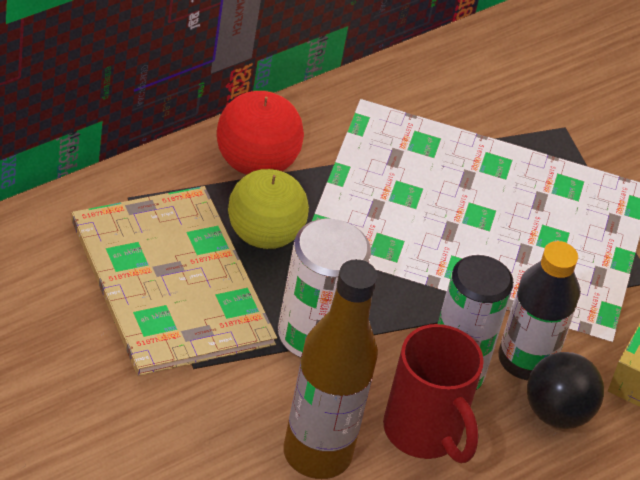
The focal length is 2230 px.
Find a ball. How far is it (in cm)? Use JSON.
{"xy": [565, 390], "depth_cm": 190.7}
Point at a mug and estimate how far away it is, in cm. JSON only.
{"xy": [430, 407], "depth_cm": 186.0}
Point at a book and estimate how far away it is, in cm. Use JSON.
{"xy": [172, 280], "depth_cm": 199.1}
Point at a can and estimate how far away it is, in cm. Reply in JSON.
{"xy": [316, 276], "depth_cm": 188.0}
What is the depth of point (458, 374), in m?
1.916
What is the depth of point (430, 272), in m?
2.053
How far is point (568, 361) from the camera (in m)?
1.919
